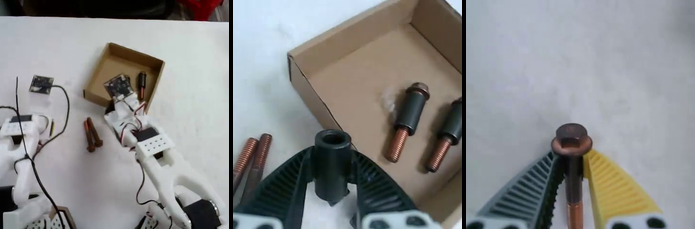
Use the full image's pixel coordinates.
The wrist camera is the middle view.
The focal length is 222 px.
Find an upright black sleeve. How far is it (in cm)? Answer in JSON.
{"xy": [331, 163], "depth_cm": 11.9}
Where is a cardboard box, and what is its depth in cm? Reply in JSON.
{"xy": [324, 55], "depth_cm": 21.4}
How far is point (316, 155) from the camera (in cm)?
12.3
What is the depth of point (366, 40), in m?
0.248
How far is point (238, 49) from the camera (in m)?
0.214
